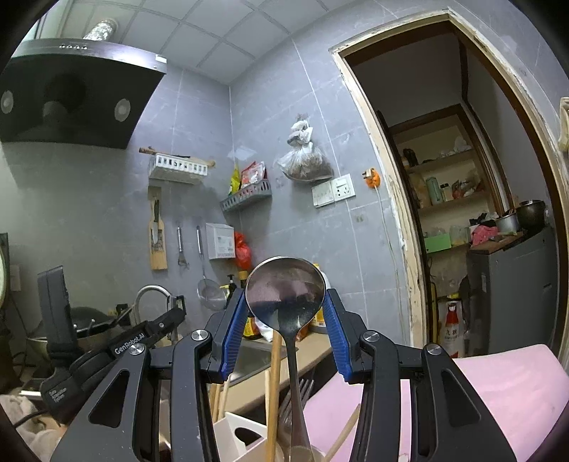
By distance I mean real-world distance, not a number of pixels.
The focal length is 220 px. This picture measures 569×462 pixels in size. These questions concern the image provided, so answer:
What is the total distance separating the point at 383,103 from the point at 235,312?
221.3cm

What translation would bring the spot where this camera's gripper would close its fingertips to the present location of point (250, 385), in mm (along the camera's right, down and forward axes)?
(-73, 298, 279)

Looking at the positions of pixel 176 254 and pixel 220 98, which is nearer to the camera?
pixel 176 254

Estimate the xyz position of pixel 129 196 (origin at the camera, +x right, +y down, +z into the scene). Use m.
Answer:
(-0.614, -0.166, 0.715)

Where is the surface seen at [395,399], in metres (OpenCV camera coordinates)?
(0.034, 0.049, 0.046)

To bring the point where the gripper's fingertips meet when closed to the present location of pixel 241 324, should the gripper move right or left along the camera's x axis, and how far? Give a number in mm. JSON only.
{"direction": "left", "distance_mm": 21}

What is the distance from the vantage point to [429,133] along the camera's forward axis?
157.2 centimetres

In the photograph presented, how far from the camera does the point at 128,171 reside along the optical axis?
2.368ft

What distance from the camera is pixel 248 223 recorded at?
1104mm

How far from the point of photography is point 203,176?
2.929 ft

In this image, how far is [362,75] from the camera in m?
1.303

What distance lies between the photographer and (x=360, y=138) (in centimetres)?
72.7

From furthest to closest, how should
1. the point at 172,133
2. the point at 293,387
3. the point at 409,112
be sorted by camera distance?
1. the point at 409,112
2. the point at 172,133
3. the point at 293,387

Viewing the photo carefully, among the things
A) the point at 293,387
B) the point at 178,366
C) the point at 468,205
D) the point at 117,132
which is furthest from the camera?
the point at 468,205

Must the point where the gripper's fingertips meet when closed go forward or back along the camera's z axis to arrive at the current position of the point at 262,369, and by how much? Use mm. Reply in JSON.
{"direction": "forward", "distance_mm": 365}

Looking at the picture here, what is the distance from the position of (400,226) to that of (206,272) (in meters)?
0.800

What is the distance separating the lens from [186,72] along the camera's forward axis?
1020mm

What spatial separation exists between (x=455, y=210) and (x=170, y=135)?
2.166 m

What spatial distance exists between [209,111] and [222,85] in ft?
1.143

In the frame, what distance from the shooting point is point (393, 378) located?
0.177 ft

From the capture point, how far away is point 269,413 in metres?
0.132

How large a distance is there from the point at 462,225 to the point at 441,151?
0.700m

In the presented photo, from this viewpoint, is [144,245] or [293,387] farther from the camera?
[144,245]

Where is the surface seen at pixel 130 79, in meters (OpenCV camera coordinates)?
(-0.445, -0.465, 0.394)

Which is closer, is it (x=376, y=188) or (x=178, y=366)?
(x=178, y=366)

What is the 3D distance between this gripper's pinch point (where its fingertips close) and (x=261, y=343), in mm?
669

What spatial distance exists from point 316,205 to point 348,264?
0.258m
